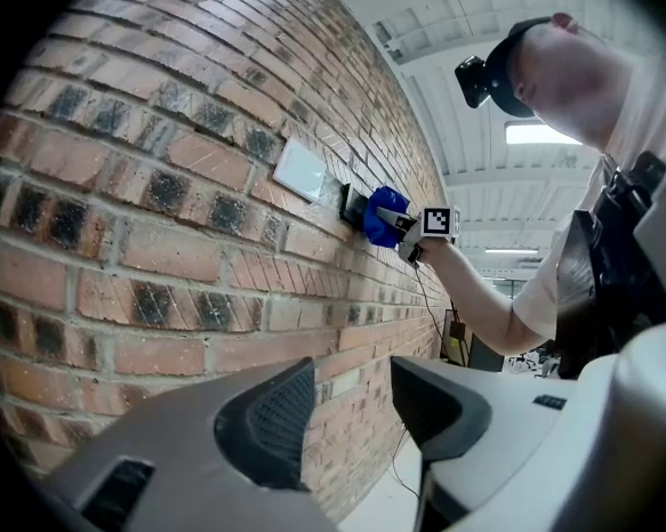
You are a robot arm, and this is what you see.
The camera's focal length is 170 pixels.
Distance of the spot at (376, 346) from the lens?
=> 49.1 cm
need distance the spot at (376, 346) to the spot at (214, 220)
=> 51.2 cm
The spot at (351, 285) or the spot at (371, 367): which one is farther away from the camera?
=> The spot at (371, 367)
Distance from camera to the spot at (379, 414) minus distance to the spot at (222, 362): what is it?
=> 35.6 cm
Depth reading at the spot at (248, 385)?
=> 7.0 cm
